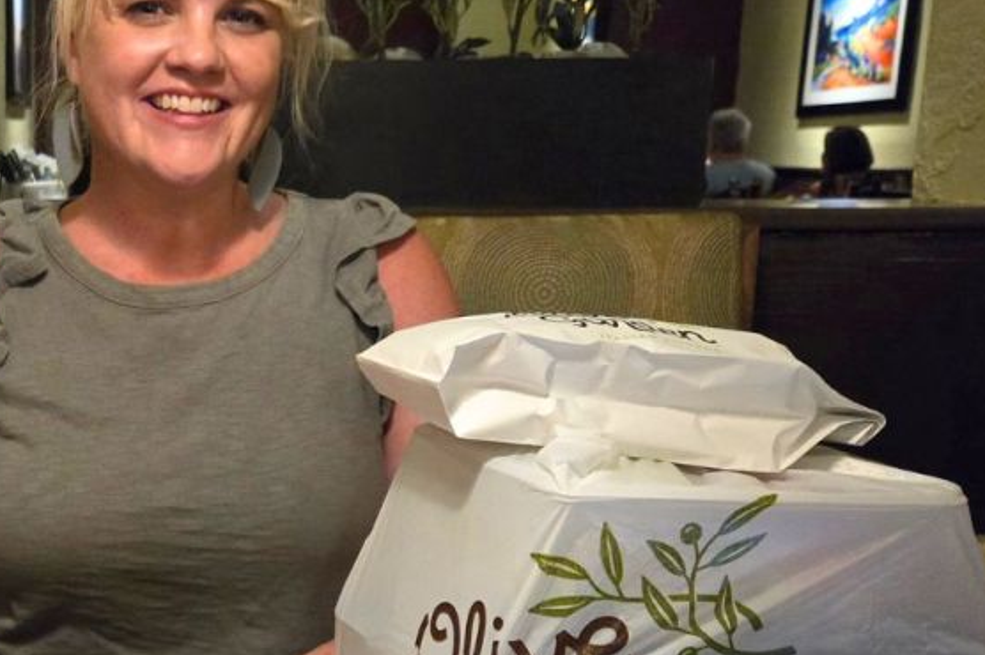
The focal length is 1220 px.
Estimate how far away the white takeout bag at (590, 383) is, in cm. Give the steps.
Edge pixels: (358, 360), (883, 416)
Real size: about 30.9 cm
Size in the image = sqrt((883 - 358)^2 + (416 - 360)^2) = 528 px
Distance = focal length * real size / size in the image = 1220 * 30.9 / 528 = 71.4 cm
